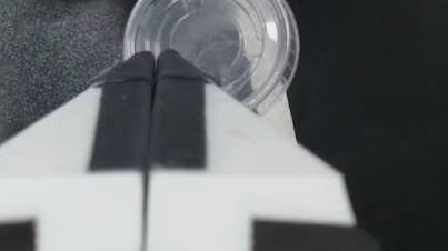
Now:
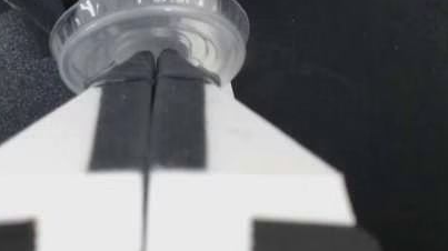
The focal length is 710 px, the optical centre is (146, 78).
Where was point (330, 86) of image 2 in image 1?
[387, 145]
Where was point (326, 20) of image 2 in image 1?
[385, 86]
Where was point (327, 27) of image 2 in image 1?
[385, 92]
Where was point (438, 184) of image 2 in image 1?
out of view
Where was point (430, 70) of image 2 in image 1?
out of view
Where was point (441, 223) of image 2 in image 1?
out of view
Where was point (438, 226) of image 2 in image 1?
out of view
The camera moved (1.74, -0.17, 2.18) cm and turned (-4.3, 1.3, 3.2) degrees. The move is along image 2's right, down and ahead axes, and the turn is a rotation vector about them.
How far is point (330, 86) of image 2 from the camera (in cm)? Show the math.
Same point in image 1: (387, 145)
Lens distortion: small
With the camera's turn undone = (387, 145) rotated by (4.3, -1.3, -3.2) degrees = (370, 78)
Shift in x = 370 − 330 = 40 px
Pixels from centre = 370 − 146 = 224 px
Depth = (focal length × move right − pixels from centre × move ahead) ÷ shift = (710 × 1.74 − 224 × 2.18) ÷ 40 = (1235.4 − 488.32) ÷ 40 = 747.08 ÷ 40 = 18.7 cm
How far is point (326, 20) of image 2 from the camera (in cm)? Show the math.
Same point in image 1: (385, 86)
Lens distortion: small
With the camera's turn undone = (385, 86) rotated by (4.3, -1.3, -3.2) degrees = (366, 20)
Shift in x = 366 − 326 = 40 px
Pixels from centre = 366 − 146 = 220 px
Depth = (focal length × move right − pixels from centre × move ahead) ÷ shift = (710 × 1.74 − 220 × 2.18) ÷ 40 = (1235.4 − 479.6) ÷ 40 = 755.8 ÷ 40 = 18.9 cm
